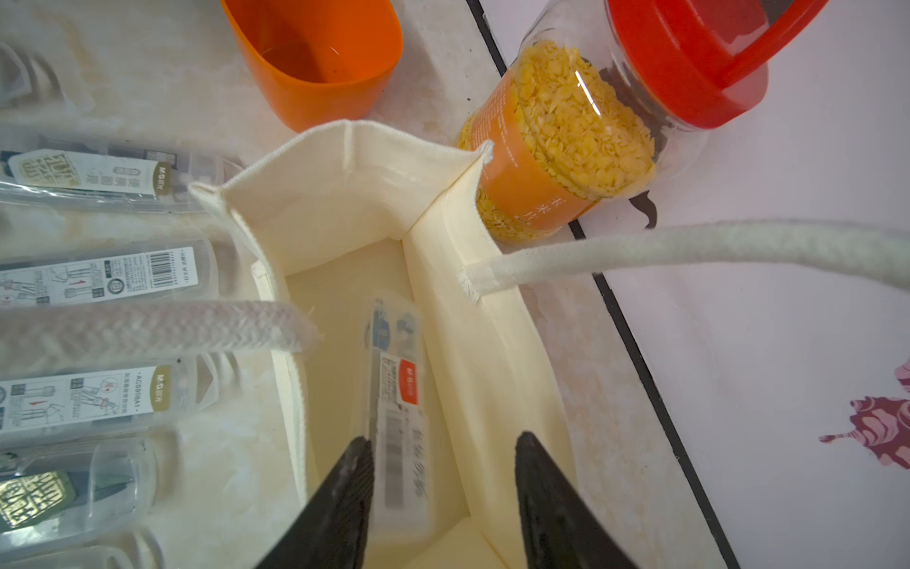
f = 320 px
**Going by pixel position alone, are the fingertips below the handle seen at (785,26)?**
yes

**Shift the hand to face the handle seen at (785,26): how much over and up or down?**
right by 0.146 m, up by 0.115 m

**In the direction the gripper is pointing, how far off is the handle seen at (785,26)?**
0.106 m

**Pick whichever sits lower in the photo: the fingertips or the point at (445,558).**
the point at (445,558)

